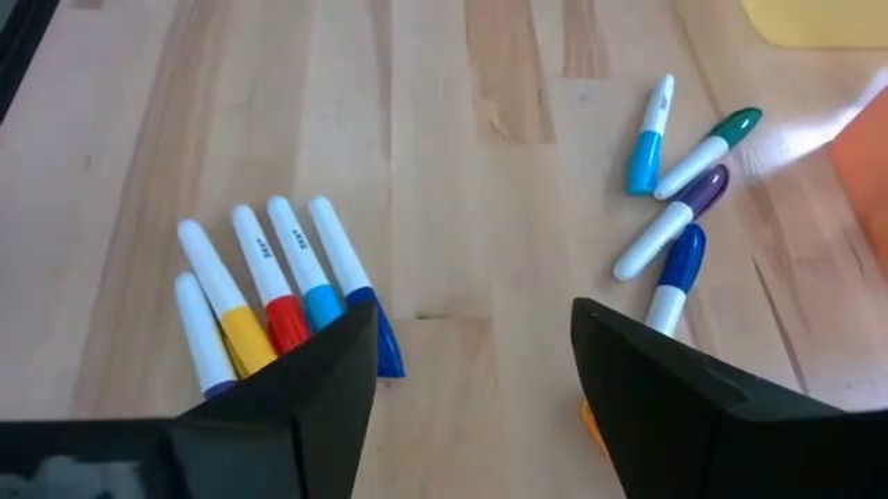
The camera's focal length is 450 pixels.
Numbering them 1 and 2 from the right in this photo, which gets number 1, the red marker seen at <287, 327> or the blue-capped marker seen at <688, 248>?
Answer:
the blue-capped marker
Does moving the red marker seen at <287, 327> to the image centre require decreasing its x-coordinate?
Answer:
no
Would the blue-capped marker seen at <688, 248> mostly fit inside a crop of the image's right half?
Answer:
yes
